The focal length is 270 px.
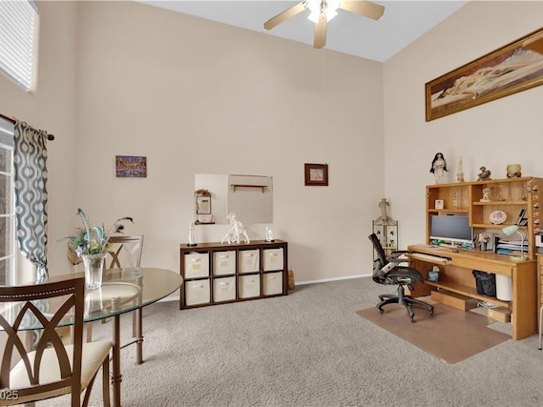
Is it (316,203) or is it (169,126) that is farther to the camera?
(316,203)

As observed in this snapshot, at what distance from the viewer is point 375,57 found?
4.85m

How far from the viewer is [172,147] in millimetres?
3717

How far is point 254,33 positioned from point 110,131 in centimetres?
255

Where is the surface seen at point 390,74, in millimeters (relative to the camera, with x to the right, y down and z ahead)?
(2105, -2275, 4830)

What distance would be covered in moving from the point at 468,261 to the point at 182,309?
3.28m

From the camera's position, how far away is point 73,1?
10.5ft

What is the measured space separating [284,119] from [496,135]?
2747 mm

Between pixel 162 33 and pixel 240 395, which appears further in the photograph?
pixel 162 33

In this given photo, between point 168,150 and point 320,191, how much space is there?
241 cm

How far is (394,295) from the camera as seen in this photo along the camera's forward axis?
3.31 metres

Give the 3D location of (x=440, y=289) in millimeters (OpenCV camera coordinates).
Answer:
(2242, 1142, 3634)

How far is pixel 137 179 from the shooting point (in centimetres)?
357

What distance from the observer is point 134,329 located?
7.79ft

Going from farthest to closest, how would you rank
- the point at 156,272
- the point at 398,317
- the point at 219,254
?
1. the point at 219,254
2. the point at 398,317
3. the point at 156,272

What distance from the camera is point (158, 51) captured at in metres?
3.68

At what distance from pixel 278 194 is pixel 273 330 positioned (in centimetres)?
206

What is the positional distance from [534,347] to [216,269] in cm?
322

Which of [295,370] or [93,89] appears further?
[93,89]

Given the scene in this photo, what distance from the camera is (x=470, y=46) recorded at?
3582 mm

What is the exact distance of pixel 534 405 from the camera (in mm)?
1697

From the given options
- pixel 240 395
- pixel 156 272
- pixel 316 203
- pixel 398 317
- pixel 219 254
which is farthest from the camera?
pixel 316 203

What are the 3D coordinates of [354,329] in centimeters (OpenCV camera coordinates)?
(83, 126, 273)
